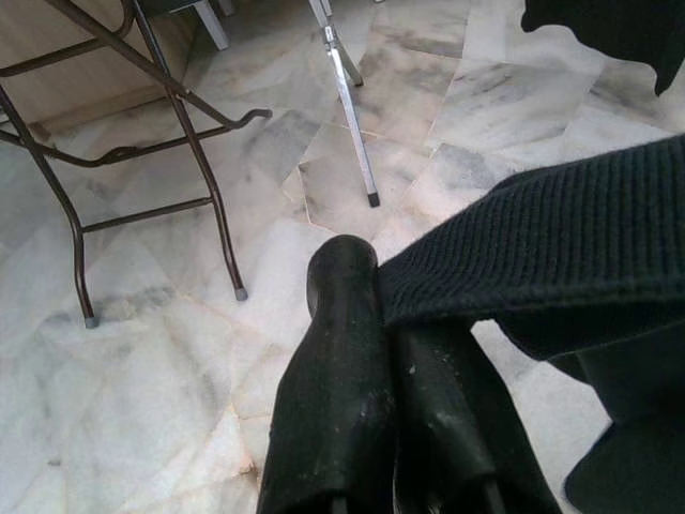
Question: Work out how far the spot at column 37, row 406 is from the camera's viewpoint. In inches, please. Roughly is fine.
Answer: 36

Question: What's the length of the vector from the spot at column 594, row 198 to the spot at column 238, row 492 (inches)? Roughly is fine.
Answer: 32

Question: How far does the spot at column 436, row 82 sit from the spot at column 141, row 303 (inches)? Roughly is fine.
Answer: 36

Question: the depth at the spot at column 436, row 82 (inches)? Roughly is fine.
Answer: 44

